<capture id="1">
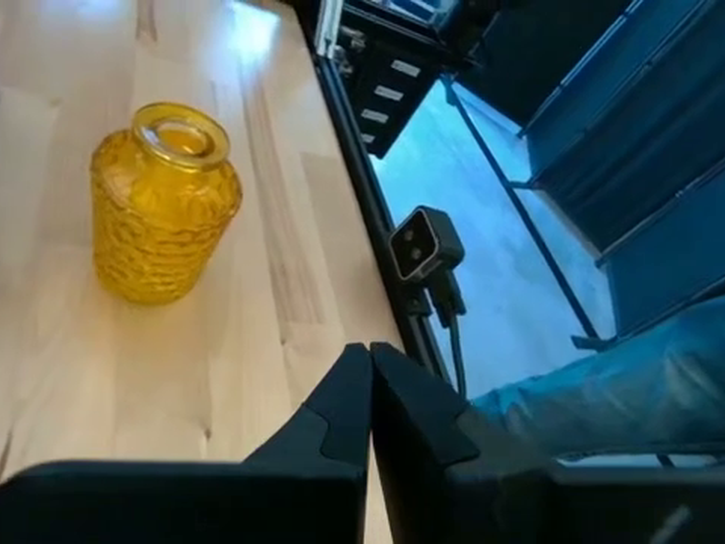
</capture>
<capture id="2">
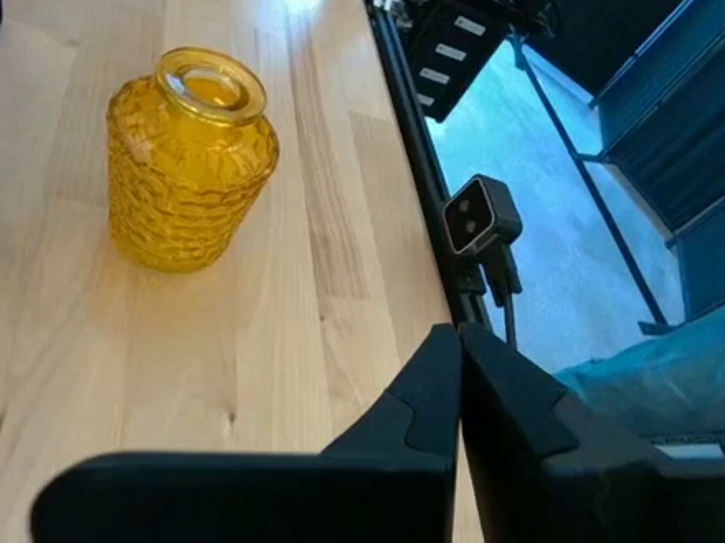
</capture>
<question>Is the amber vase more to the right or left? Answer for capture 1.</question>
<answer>left</answer>
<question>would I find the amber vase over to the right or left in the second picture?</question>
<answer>left</answer>
